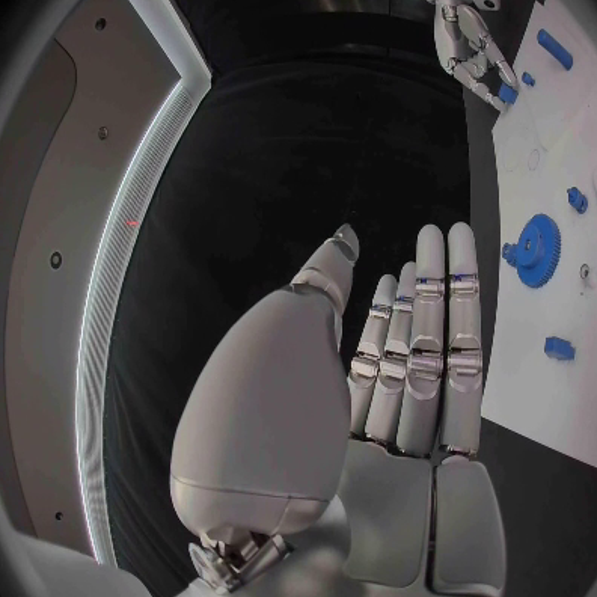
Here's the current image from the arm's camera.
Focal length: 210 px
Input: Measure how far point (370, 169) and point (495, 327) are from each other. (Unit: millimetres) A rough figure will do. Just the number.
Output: 592
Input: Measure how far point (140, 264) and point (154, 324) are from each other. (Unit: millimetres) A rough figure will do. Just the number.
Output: 337
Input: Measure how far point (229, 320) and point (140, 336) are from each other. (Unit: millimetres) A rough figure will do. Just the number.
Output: 566
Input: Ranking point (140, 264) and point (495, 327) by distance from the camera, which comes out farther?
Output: point (140, 264)
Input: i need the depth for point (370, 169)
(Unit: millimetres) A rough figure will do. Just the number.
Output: 624
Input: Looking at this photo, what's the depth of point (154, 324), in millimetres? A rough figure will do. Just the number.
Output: 826
